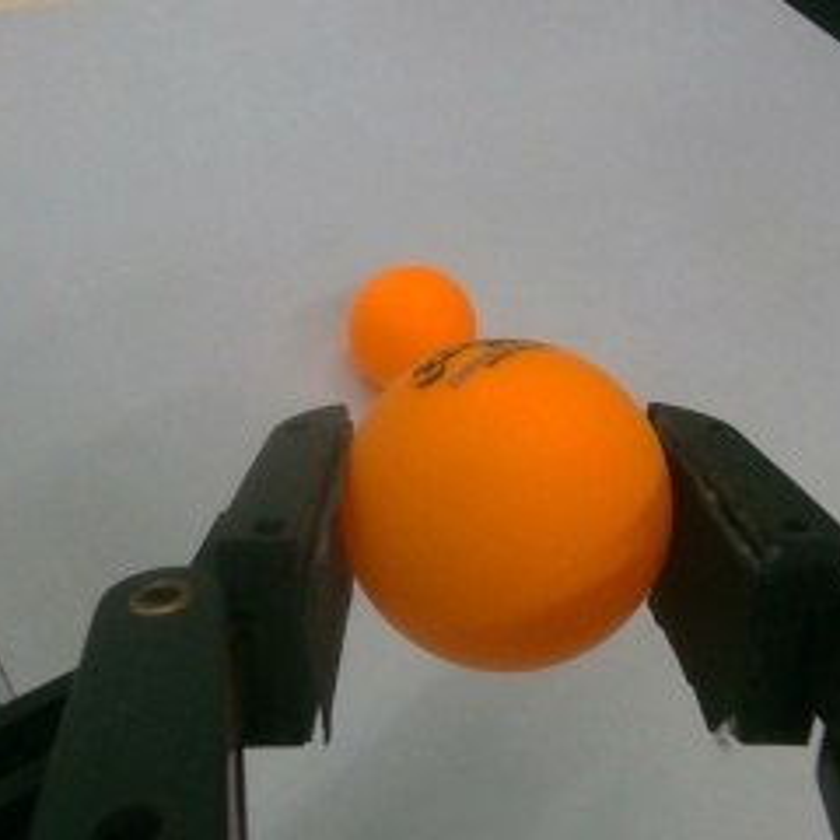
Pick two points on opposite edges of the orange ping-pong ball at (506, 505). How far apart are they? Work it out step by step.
True size ≈ 3.4 cm
Edges: (343, 492), (667, 519)
Apparent size = sqrt((667 - 343)^2 + (519 - 492)^2) = 325 px
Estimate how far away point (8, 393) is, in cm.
21.1
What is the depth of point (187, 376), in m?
0.229
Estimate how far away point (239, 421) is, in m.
0.225
